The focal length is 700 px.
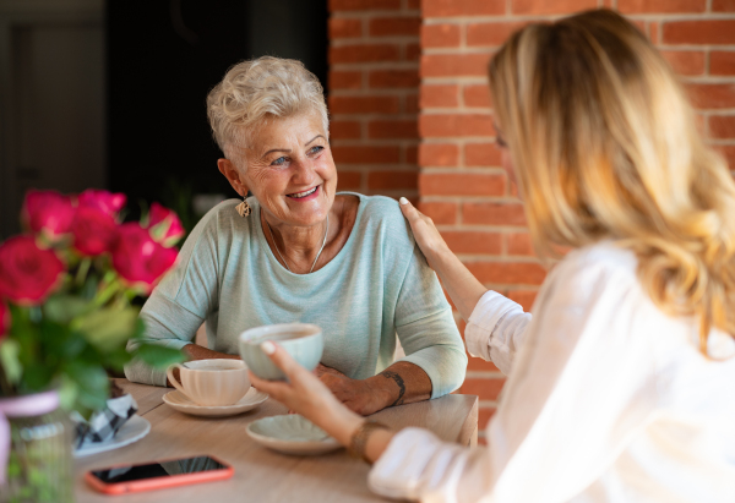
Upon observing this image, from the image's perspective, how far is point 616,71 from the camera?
0.86 m

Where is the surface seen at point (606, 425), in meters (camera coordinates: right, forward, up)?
(0.29, 0.83, -0.21)

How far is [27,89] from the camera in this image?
491 centimetres

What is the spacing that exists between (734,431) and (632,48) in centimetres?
51

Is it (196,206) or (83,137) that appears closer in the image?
(196,206)

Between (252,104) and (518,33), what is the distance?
69cm

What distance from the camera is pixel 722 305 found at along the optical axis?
86 centimetres

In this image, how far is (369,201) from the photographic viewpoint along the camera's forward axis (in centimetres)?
166

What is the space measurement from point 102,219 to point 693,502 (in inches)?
31.8

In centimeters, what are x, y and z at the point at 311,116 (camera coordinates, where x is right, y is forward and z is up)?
(-12, 152, 29)

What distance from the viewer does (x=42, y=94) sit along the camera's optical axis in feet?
16.1

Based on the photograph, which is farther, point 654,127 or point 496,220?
point 496,220

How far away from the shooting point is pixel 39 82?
4.92m

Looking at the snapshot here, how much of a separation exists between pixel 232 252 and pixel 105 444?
25.7 inches

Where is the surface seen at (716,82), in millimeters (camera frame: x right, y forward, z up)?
(1017, 2027, 493)

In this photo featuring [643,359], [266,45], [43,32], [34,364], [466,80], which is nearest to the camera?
[34,364]

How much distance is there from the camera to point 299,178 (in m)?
1.50

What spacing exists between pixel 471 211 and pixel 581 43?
127 cm

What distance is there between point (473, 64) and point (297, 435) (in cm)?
142

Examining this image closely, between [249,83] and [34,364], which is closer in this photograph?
[34,364]

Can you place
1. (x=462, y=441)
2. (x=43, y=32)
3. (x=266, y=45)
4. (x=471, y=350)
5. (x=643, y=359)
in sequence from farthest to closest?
(x=43, y=32), (x=266, y=45), (x=471, y=350), (x=462, y=441), (x=643, y=359)

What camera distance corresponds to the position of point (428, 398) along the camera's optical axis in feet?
4.30

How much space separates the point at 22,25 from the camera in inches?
192
